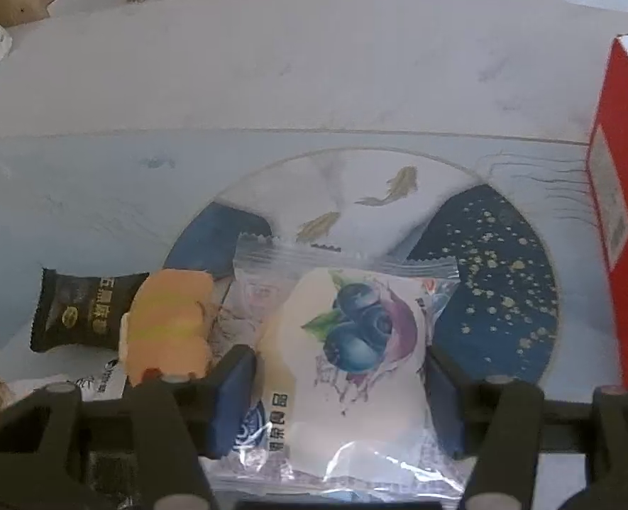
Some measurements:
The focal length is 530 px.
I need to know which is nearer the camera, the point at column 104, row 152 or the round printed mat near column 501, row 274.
round printed mat near column 501, row 274
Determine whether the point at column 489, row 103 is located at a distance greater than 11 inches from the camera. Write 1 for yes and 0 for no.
1
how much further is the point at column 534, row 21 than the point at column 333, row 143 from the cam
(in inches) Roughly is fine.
4
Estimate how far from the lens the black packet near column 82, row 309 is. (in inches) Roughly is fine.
11
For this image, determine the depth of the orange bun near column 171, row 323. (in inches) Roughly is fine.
10
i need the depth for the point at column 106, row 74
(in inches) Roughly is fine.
21
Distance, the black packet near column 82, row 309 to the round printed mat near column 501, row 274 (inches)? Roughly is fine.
10
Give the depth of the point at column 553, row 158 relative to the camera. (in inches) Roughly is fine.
14
